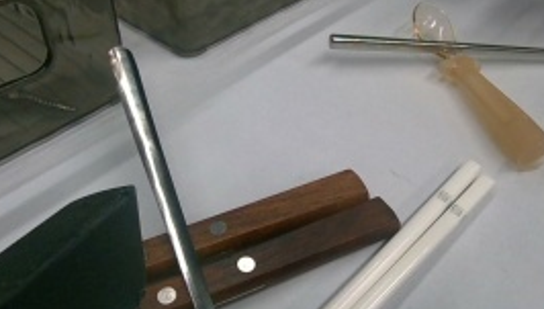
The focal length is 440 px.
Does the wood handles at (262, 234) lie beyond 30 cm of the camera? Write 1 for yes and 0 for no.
0

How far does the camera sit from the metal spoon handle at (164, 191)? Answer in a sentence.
It's 15.6 cm away.

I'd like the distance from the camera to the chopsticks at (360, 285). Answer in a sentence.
I'd say 14.9 cm.

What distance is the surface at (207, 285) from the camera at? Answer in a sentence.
The camera is 14.2 cm from the surface at (207, 285).

